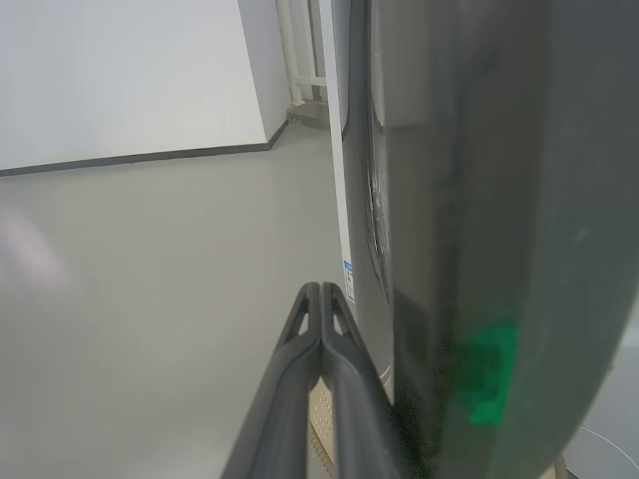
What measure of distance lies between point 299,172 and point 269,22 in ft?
2.913

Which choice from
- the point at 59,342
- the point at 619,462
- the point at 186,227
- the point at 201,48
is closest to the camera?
the point at 619,462

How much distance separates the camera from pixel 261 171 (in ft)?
4.743

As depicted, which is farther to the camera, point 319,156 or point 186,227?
point 319,156

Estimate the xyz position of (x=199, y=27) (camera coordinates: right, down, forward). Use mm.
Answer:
(-553, -975, 1454)

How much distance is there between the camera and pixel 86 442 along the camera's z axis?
507 mm

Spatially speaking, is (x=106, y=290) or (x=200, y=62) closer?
(x=106, y=290)

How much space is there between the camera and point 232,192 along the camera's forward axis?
4.247 feet

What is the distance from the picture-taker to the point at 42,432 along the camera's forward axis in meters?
0.525

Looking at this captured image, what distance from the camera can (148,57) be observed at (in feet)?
5.059

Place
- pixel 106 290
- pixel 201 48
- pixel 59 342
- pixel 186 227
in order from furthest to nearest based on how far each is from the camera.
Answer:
pixel 201 48 → pixel 186 227 → pixel 106 290 → pixel 59 342

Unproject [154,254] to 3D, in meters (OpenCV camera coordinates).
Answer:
(-0.499, 0.046, 0.967)

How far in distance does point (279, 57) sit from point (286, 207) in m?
1.069

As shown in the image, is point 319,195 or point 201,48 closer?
point 319,195

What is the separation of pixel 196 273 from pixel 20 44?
161.3cm

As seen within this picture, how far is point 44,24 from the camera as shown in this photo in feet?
4.824

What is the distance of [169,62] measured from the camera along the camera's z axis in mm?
1550

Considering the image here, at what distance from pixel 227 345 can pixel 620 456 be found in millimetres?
600

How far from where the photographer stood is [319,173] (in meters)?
1.352

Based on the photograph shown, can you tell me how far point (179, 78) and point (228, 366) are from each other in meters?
1.520

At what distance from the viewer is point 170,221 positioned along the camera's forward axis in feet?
3.729

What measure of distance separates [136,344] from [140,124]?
1.447 metres

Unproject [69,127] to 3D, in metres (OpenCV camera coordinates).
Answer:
(-1.246, -0.560, 1.550)
